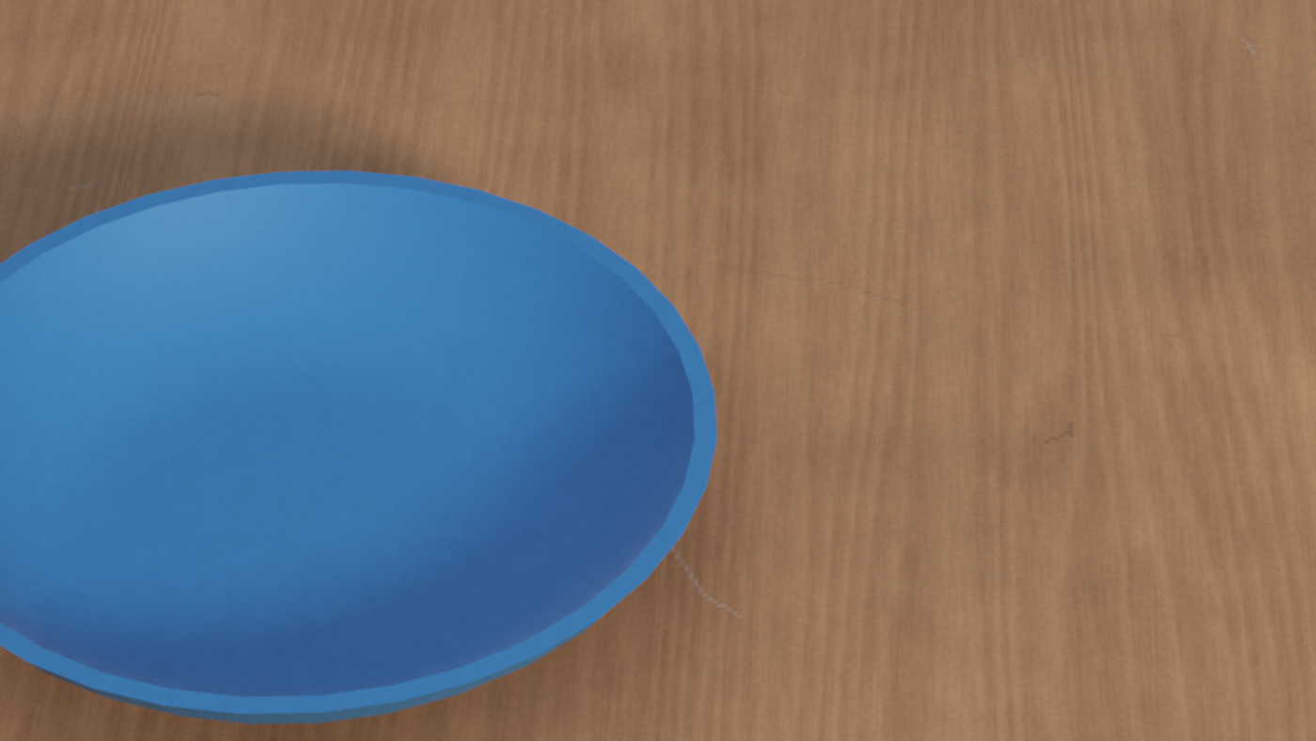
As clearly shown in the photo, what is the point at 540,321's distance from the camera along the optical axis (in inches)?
23.70

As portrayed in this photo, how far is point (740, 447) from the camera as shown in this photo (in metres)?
0.599

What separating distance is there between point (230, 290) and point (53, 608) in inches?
2.58

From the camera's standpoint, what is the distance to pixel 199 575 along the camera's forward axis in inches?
22.56

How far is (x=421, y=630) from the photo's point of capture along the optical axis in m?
0.565

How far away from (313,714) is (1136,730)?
10.8 cm

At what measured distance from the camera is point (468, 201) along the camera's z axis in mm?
608

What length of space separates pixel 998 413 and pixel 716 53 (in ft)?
0.314

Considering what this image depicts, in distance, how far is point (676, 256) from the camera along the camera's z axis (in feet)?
2.076

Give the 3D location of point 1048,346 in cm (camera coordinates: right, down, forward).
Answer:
(5.6, -0.3, 61.7)

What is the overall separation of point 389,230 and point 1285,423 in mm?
130

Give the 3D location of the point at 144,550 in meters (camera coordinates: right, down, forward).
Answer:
(-0.069, 0.024, 0.577)

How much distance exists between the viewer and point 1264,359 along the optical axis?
0.614m

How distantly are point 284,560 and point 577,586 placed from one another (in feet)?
0.136

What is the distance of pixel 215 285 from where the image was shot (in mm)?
609

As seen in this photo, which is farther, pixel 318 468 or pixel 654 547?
pixel 318 468

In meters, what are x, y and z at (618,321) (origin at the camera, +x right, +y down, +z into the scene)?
(-0.006, -0.007, 0.594)

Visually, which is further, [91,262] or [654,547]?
[91,262]

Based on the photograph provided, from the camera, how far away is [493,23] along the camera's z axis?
67.9 cm

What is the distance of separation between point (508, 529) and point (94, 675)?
0.070 m
